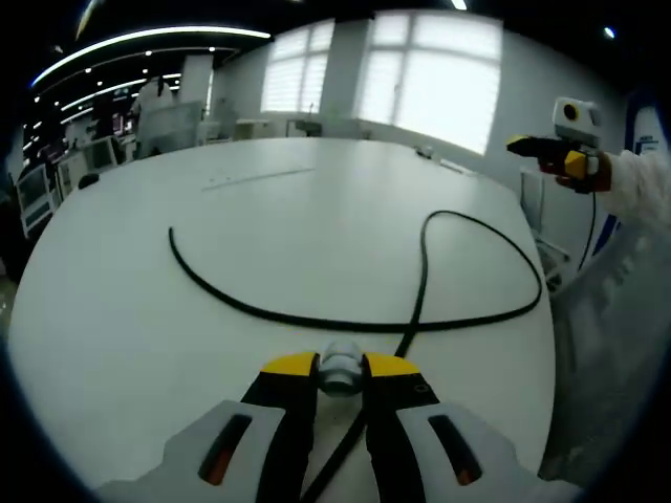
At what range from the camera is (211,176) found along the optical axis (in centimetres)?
40.9

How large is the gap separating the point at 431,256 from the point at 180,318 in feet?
0.910

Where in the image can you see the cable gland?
(338, 369)

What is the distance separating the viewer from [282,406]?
64mm

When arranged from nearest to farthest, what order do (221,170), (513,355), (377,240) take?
(513,355) < (377,240) < (221,170)

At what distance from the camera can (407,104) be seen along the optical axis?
204.1cm

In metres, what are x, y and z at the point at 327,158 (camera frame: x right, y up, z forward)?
(-0.035, 0.315, 0.683)

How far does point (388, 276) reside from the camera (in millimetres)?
219

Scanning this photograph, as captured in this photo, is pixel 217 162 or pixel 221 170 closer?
pixel 221 170

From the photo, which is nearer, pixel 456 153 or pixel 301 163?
pixel 301 163

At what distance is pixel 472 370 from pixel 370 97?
117.00 inches

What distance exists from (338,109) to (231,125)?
4.720 ft

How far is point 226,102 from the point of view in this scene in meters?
3.972

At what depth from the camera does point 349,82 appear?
2.300 m

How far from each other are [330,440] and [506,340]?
0.185 meters

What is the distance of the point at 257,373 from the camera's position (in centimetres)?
11.7

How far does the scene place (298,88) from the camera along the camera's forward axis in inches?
110.09

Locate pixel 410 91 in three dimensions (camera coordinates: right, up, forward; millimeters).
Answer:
(823, 1860, 1939)
